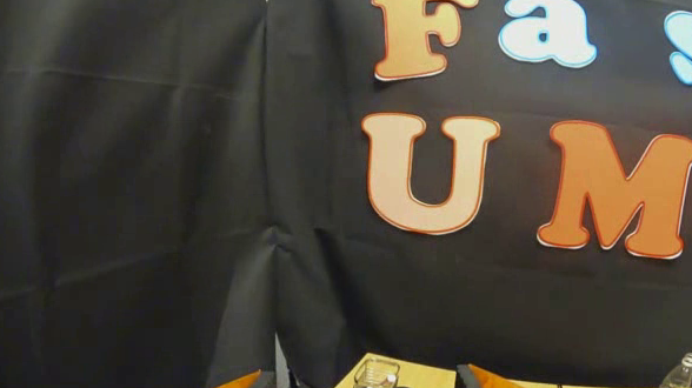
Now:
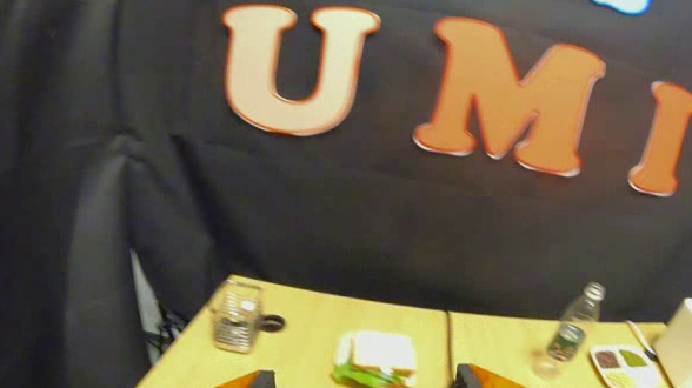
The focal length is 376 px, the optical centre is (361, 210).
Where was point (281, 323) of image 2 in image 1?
out of view
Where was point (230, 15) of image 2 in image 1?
[366, 122]
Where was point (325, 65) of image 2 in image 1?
[455, 171]
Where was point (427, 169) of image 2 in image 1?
[547, 262]
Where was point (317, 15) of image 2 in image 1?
[445, 124]
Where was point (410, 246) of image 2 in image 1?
[532, 329]
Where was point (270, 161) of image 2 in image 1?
[407, 256]
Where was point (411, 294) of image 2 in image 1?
[530, 371]
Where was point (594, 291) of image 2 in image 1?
[689, 358]
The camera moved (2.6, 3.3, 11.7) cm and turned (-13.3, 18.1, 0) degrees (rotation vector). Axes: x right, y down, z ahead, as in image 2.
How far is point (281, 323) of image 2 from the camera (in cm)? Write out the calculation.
Same point in image 1: out of view, so can't triangulate
Depth ≈ 70.1 cm
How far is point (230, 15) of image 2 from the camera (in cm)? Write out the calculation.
Same point in image 1: (366, 122)
Lens distortion: too large to triangulate
Depth ≈ 72.1 cm
